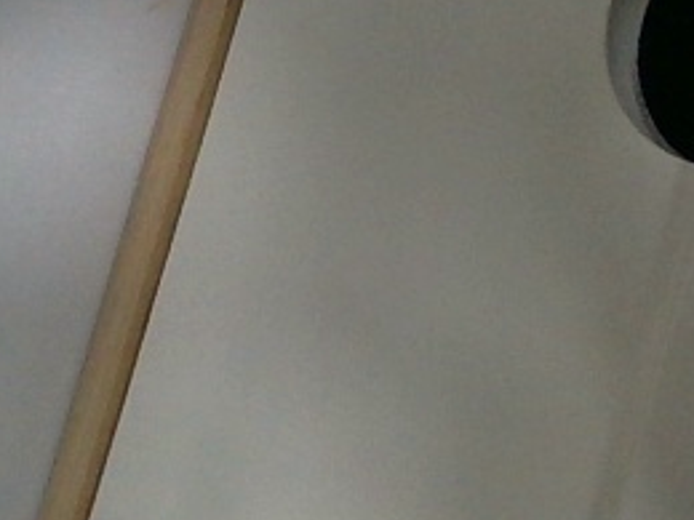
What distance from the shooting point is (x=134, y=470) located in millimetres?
201

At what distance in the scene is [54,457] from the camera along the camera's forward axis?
0.720ft

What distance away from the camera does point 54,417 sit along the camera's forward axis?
0.713ft

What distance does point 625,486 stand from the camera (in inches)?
4.55

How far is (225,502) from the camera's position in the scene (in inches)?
7.22

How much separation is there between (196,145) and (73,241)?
0.106 feet

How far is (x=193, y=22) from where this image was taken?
0.713 ft

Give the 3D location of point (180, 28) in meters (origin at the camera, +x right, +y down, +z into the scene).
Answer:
(-0.035, -0.048, 0.217)

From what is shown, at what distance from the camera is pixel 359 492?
163 millimetres

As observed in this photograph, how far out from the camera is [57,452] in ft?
0.72

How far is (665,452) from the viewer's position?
114mm

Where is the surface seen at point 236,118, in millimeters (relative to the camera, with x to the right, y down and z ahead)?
(-21, -27, 197)

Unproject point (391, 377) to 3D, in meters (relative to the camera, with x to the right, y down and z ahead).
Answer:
(0.006, 0.017, 0.162)
